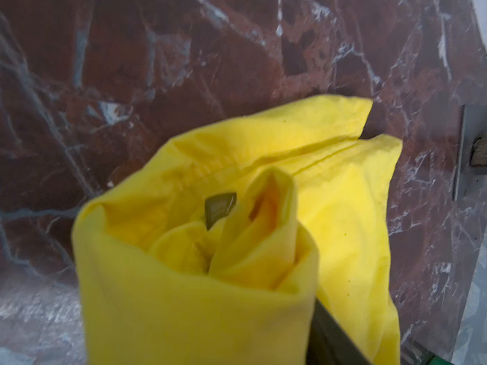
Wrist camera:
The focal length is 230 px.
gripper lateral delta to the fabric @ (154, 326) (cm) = left 1.9
